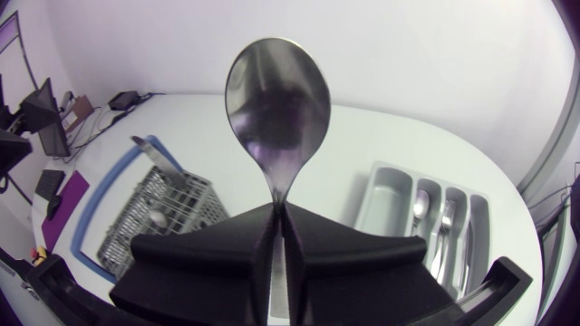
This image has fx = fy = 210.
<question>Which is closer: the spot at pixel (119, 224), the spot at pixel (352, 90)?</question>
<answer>The spot at pixel (119, 224) is closest.</answer>
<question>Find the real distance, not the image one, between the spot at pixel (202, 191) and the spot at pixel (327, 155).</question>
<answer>Roughly 11 inches in a straight line.</answer>
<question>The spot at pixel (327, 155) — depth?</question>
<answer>It's 18 inches away.</answer>
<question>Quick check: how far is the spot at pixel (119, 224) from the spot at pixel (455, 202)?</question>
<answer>About 25 inches apart.</answer>
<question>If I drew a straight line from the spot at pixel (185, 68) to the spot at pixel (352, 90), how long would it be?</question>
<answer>My estimate is 25 inches.</answer>
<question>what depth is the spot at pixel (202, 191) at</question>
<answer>It's 11 inches away.</answer>
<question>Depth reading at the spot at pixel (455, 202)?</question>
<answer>Looks like 12 inches.</answer>
